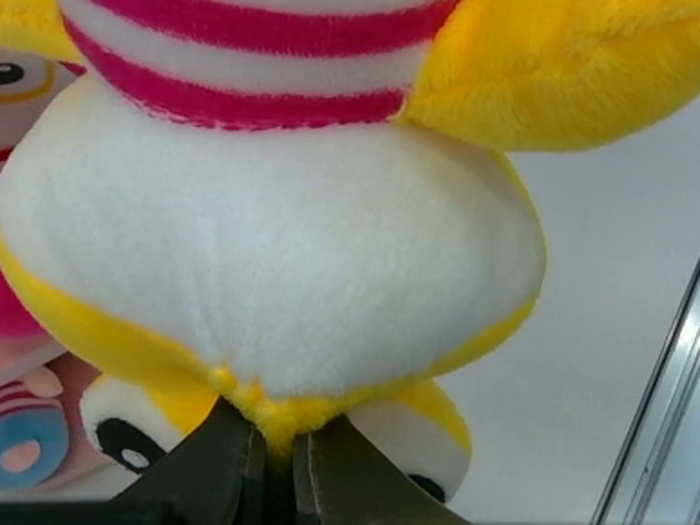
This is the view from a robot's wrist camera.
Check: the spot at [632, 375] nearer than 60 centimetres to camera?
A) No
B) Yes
B
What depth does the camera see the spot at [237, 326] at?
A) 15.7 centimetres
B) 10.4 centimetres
B
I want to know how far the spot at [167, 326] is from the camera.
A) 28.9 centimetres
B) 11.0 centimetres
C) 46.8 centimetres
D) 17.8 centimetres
B
